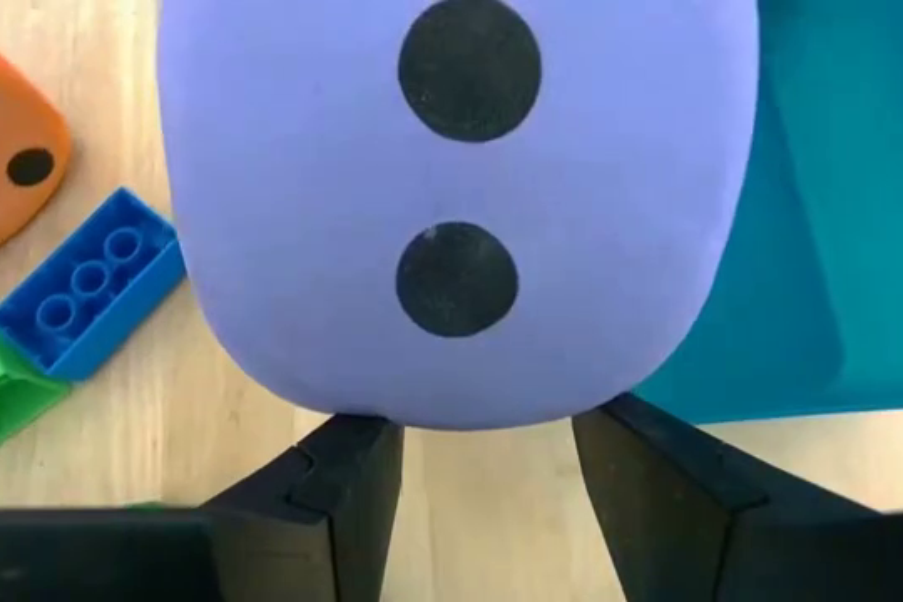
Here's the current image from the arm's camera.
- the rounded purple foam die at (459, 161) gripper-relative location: 0.7 centimetres left, 4.8 centimetres up, 2.4 centimetres back.
